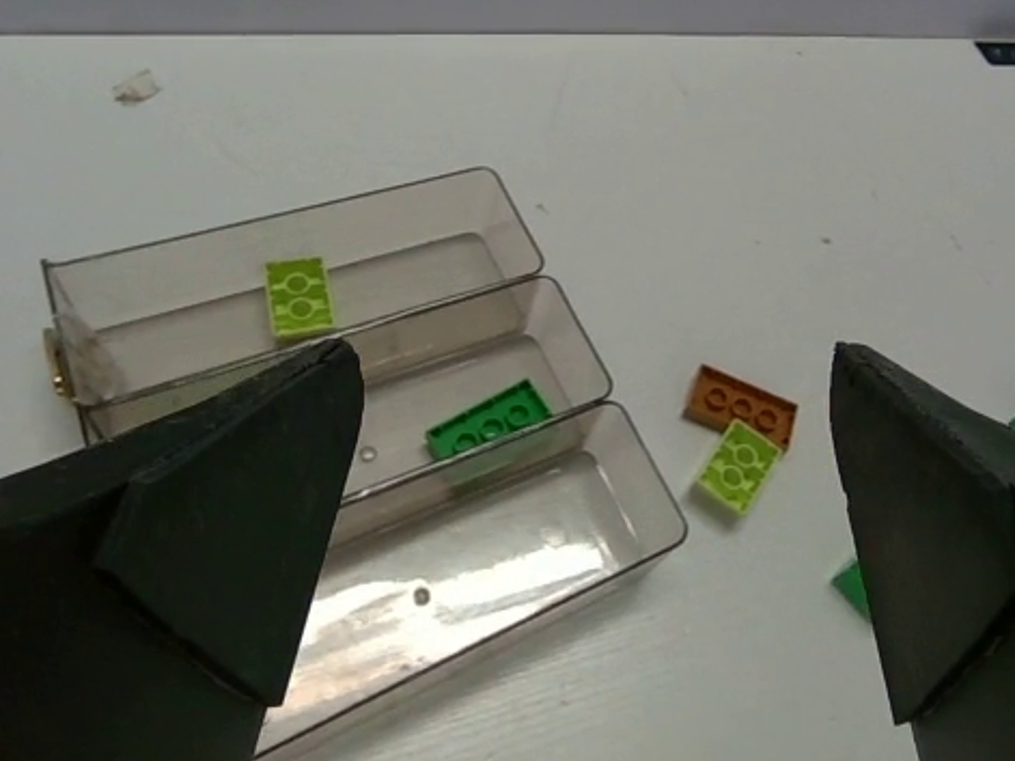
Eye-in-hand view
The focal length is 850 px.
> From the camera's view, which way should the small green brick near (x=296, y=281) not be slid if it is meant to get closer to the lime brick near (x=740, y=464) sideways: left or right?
Left.
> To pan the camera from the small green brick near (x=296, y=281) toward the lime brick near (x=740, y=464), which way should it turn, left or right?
Right.
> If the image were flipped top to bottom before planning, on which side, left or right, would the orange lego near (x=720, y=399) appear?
Right.
